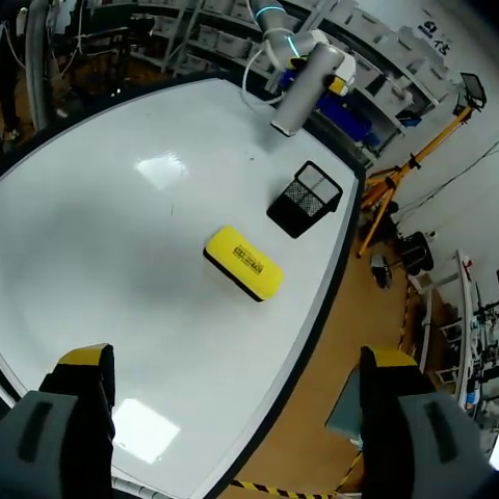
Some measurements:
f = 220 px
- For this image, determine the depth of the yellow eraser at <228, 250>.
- approximately 29.0 centimetres
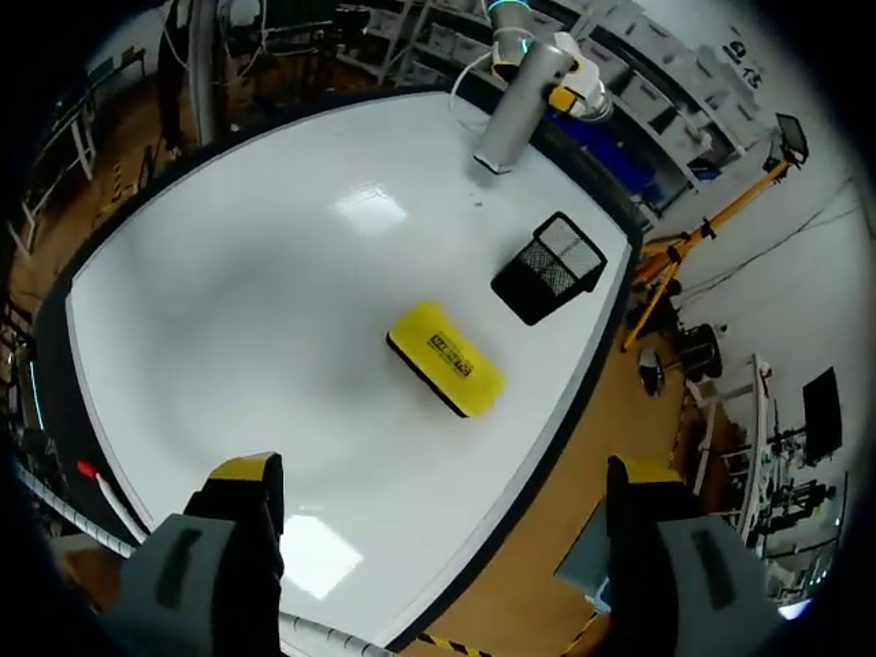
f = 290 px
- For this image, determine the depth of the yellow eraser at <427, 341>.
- approximately 25.2 centimetres
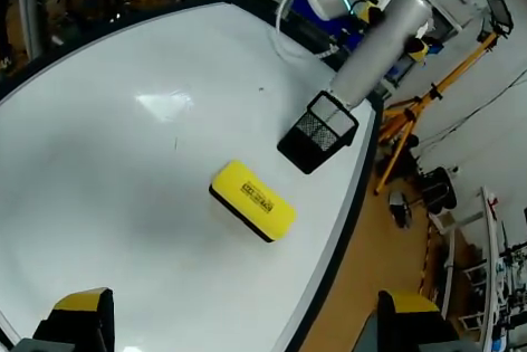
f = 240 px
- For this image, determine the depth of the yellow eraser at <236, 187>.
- approximately 29.0 centimetres
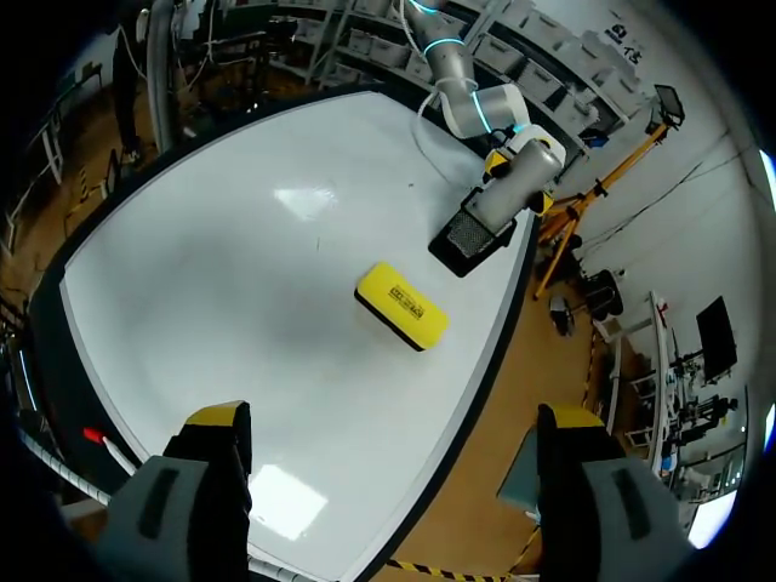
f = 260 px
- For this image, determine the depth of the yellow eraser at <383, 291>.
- approximately 29.0 centimetres
